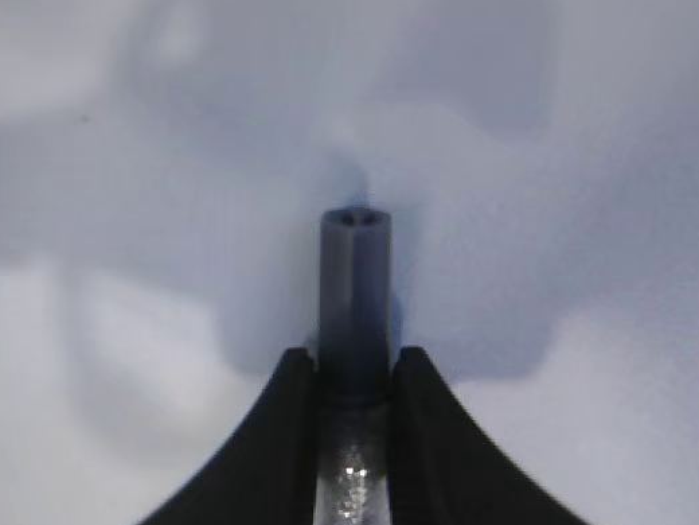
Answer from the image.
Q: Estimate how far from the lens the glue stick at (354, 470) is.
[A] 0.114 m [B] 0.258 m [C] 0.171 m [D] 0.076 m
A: [A] 0.114 m
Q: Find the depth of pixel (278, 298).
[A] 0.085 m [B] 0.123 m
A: [B] 0.123 m
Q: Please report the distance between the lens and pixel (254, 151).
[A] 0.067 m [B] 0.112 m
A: [B] 0.112 m
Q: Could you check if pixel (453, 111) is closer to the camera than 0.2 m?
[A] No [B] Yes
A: [B] Yes
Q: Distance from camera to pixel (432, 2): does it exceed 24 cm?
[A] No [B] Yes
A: [A] No
